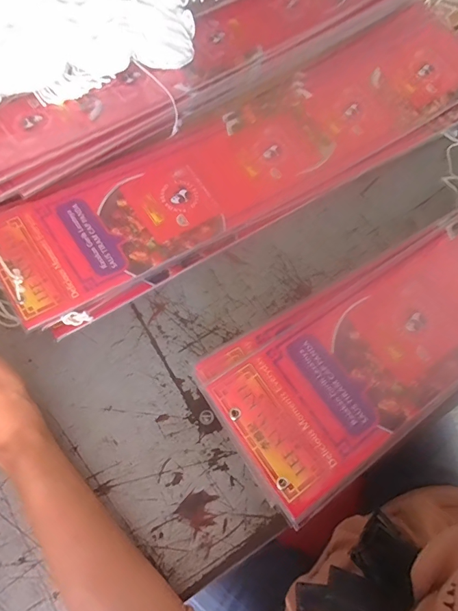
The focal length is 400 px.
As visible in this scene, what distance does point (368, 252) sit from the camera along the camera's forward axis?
392mm

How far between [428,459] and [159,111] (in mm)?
535

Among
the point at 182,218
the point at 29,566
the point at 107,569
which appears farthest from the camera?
the point at 182,218

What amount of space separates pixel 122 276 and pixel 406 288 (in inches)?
9.31

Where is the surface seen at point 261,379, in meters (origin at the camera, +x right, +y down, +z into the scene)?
(0.024, 0.054, 0.291)

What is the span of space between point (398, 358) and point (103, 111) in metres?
0.355

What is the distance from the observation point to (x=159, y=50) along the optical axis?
40.8cm

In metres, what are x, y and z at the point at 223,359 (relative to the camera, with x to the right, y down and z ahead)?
(-0.004, 0.041, 0.303)

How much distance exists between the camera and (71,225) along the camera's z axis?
1.186ft

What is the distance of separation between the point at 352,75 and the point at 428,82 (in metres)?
0.085

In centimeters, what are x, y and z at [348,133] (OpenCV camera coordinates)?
(12.8, -18.1, 43.8)

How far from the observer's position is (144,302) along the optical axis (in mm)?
366

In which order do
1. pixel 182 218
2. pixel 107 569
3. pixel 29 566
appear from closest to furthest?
1. pixel 107 569
2. pixel 29 566
3. pixel 182 218

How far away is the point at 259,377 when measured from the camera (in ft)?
0.954

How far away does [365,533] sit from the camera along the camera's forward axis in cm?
35.1

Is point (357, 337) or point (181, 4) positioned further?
point (181, 4)

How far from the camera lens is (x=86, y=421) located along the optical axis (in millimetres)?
320

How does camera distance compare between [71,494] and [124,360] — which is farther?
[124,360]

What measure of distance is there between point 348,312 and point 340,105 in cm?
25.8

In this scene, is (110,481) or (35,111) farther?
(35,111)

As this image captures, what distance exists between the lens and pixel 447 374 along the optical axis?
1.006 feet

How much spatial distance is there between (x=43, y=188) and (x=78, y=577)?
1.018ft

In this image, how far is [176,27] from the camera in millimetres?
412
